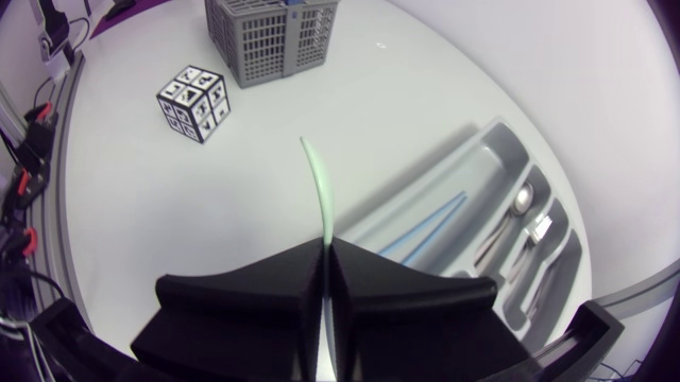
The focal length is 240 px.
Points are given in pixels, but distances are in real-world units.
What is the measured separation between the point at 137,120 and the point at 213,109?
0.463ft

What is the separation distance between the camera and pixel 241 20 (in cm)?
21.5

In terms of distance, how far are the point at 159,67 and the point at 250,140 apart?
0.257m

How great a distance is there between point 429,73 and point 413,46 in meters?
0.102

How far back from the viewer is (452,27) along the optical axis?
0.503 meters

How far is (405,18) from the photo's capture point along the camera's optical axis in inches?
21.30

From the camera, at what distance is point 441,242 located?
0.806 ft

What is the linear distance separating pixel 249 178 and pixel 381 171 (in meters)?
0.151

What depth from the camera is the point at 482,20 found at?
41.9 centimetres

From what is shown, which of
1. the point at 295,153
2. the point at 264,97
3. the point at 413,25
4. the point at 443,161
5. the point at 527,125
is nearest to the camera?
the point at 443,161

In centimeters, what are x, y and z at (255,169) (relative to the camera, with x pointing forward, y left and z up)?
(25.4, 8.1, 1.0)

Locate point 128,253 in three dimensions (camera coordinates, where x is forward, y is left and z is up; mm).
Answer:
(181, 216, -79)

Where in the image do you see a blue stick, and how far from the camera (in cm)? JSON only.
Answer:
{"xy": [422, 223], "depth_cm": 25.3}

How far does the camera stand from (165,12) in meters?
0.421

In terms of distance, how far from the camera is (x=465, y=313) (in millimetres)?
37

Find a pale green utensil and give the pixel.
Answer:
(318, 180)

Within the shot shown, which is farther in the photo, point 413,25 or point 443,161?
point 413,25

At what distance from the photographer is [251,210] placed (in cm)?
23.2
